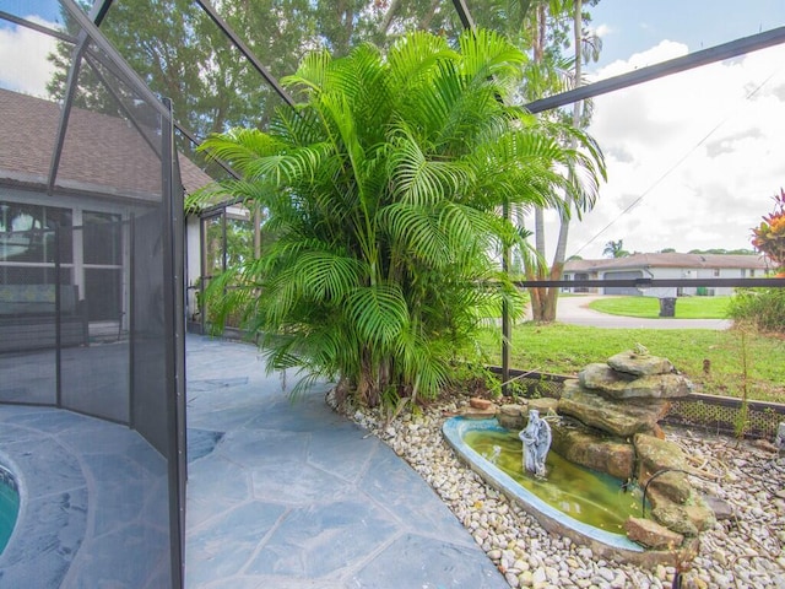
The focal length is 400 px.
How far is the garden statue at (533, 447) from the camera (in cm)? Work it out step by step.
Edge pixels: (538, 410), (527, 472)
Physical span ~ 35.8 cm
Span in the image = sqrt((538 - 527)**2 + (472 - 410)**2) = 63 px
Depth = focal length * physical span / span in the image = 400 * 35.8 / 63 = 227.3 cm
